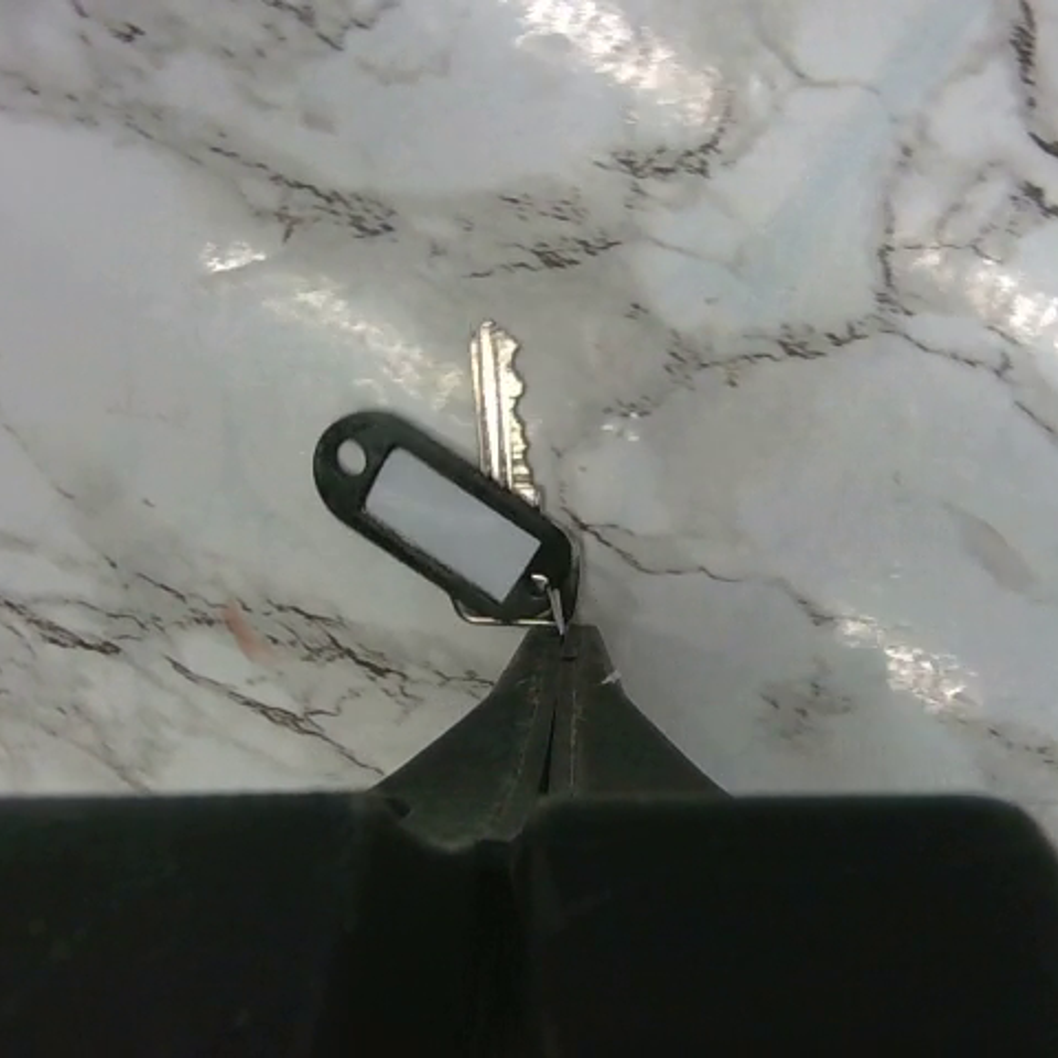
Query: What's the real length of the black tag, longest dimension?
A: 11.3 cm
B: 5.3 cm
Result: B
Query: I want to know how far the black tag at (x=444, y=523) is from the silver key at (x=497, y=402).
A: 2.3 cm
B: 1.1 cm
Result: A
